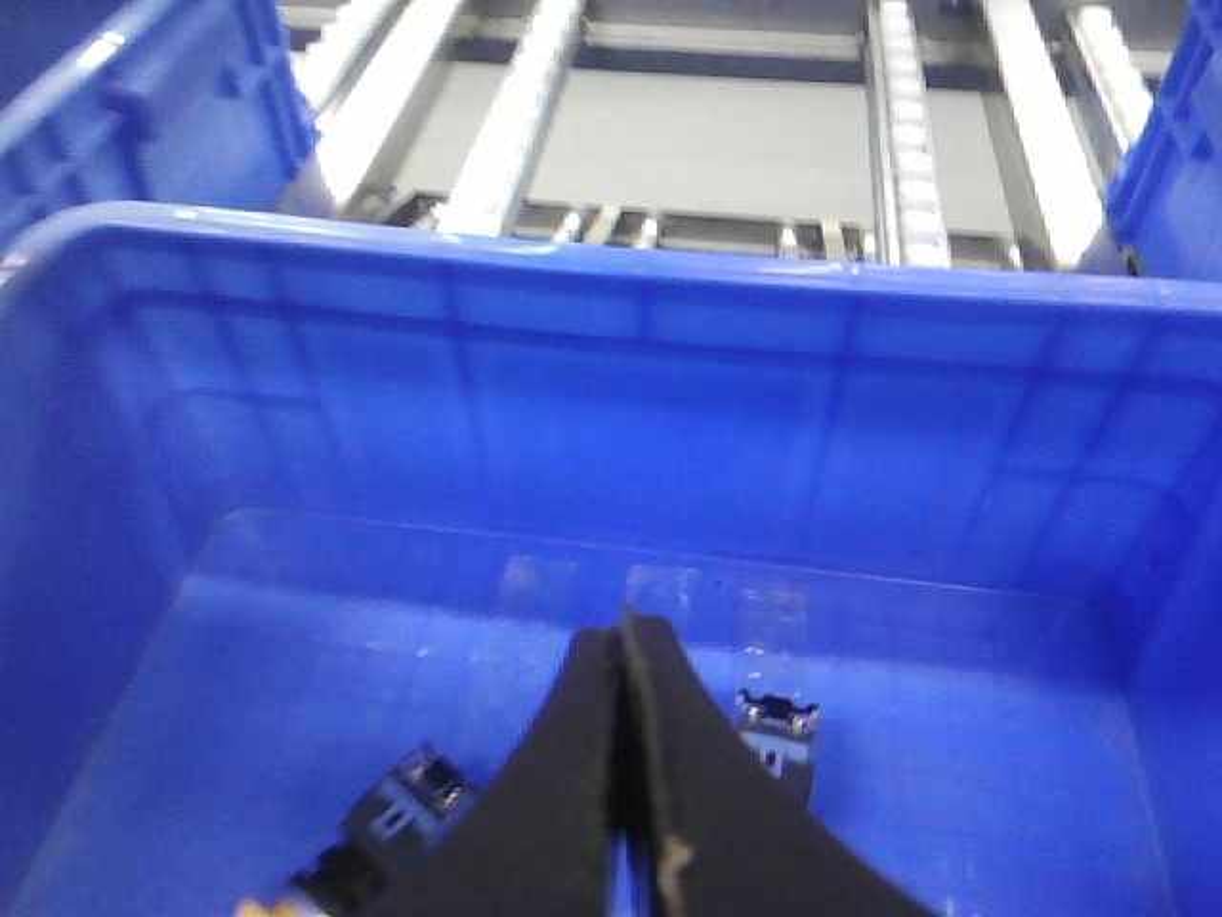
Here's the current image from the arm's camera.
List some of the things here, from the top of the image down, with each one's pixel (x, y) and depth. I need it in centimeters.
blue plastic bin: [199, 102]; 47.0 cm
blue plastic bin: [1163, 203]; 49.8 cm
blue plastic bin: [289, 507]; 41.2 cm
small black object: [781, 732]; 31.5 cm
small black object: [390, 830]; 29.6 cm

